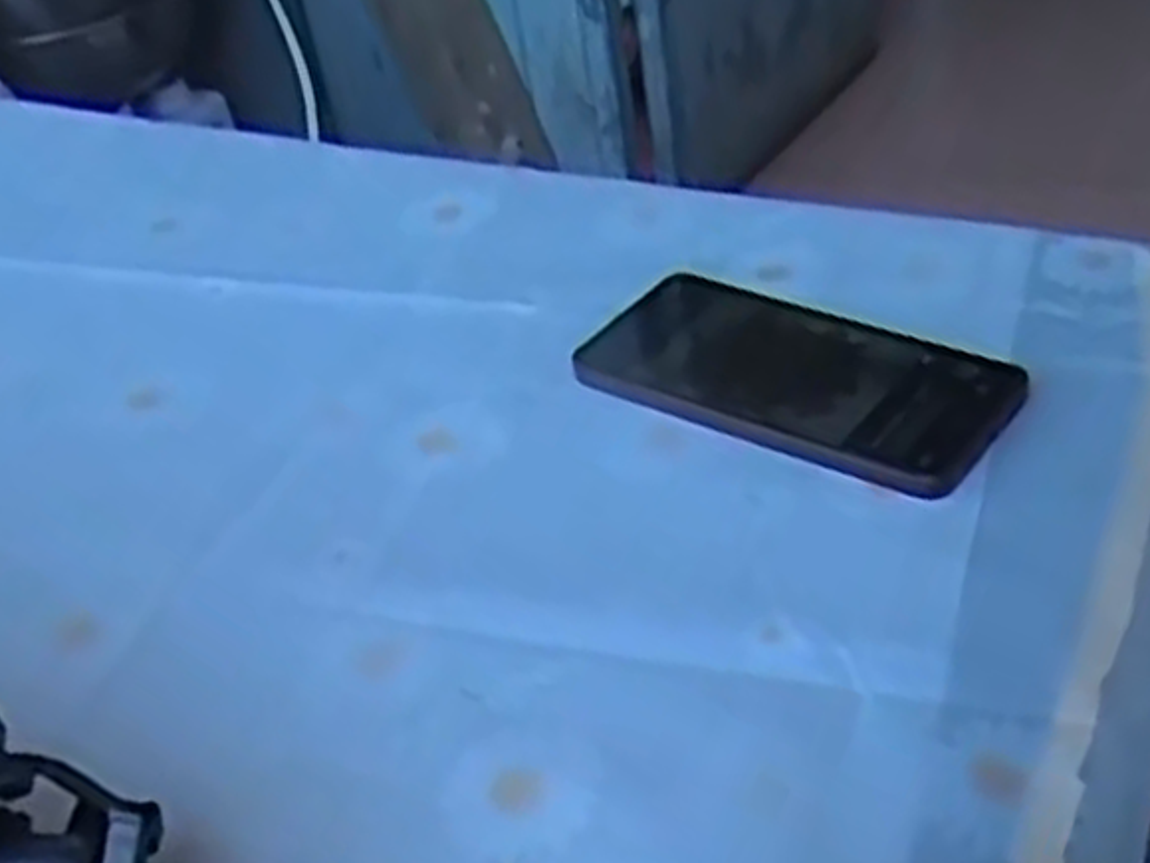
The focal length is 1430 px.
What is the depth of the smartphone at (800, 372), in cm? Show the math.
Opposite edges: (599, 329), (995, 439)
True size parallel to the image plane ≈ 15.7 cm
Apparent size = √((995 - 599)² + (439 - 329)²) = 411 px
Depth = focal length · true size / apparent size = 1430 · 15.7 / 411 = 54.6 cm
